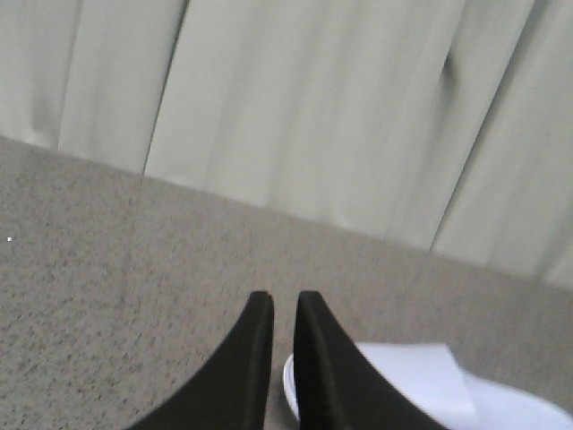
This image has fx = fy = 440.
Depth comparison between the spot at (418, 279) and the spot at (512, 259): which is farther?
[A] the spot at (512, 259) [B] the spot at (418, 279)
Answer: [A]
Depth comparison between the spot at (280, 367) and the spot at (273, 166): which is farther?
[A] the spot at (280, 367) [B] the spot at (273, 166)
Answer: [B]
What's the depth to the spot at (89, 170)?
[A] 59 cm [B] 106 cm
Answer: [A]
